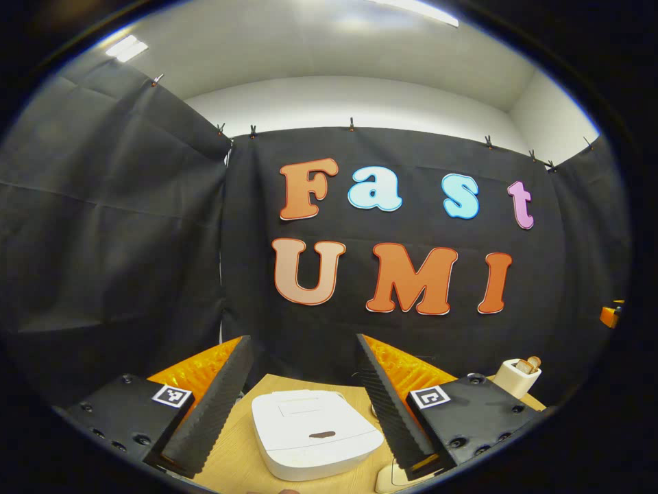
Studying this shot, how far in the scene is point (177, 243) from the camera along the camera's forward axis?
69.1 centimetres

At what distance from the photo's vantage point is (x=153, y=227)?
1.875ft

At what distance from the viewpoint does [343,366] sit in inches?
28.72

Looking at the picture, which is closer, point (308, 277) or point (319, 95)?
point (308, 277)

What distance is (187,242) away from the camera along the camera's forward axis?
743 mm

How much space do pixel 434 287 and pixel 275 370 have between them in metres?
0.75

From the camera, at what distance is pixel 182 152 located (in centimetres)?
64.9

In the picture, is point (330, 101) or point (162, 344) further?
point (330, 101)

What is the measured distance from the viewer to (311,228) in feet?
2.71

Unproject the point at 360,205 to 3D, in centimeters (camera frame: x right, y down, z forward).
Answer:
(12.0, -17.7, 81.3)

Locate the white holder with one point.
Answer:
(515, 376)

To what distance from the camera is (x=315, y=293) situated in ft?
2.58

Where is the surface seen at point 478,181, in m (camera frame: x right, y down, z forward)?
(0.666, -0.320, 0.762)

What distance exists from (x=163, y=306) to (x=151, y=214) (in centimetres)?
38.4

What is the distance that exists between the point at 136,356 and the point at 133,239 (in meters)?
0.47

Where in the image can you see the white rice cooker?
(313,432)

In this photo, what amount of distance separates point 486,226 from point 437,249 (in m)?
0.27

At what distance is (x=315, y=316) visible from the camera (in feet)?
2.55

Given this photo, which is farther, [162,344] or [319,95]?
[319,95]
